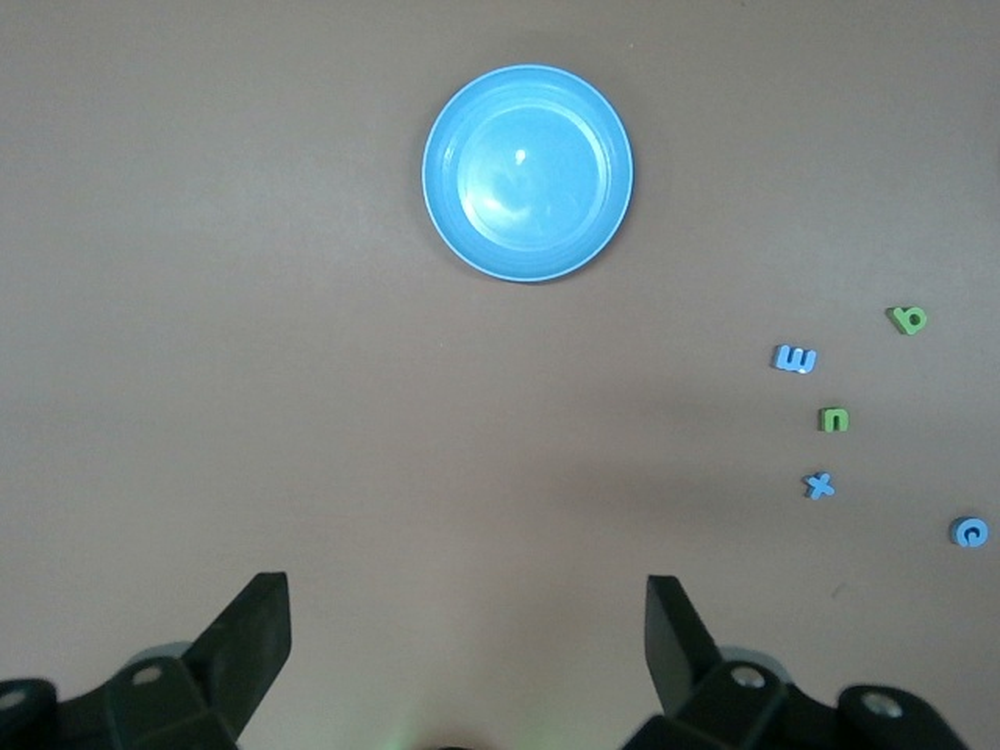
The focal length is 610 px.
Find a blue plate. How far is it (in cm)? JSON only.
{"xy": [528, 155], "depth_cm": 58.6}
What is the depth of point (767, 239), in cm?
59.7
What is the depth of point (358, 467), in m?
0.643
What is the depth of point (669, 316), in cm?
61.1
